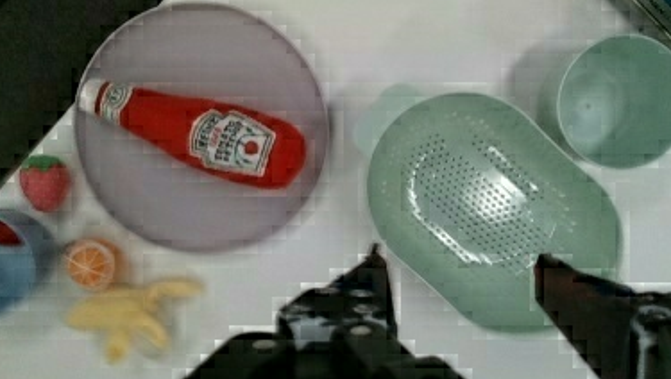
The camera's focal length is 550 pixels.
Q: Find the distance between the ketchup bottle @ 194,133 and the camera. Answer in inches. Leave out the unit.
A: 20.4
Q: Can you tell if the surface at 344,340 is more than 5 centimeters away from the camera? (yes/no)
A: yes
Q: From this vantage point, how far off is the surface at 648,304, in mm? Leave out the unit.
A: 124
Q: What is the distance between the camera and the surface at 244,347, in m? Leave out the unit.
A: 0.105
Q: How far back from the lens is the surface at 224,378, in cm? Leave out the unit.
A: 9.5
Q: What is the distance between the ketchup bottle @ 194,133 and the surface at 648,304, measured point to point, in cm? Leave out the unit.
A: 44.9
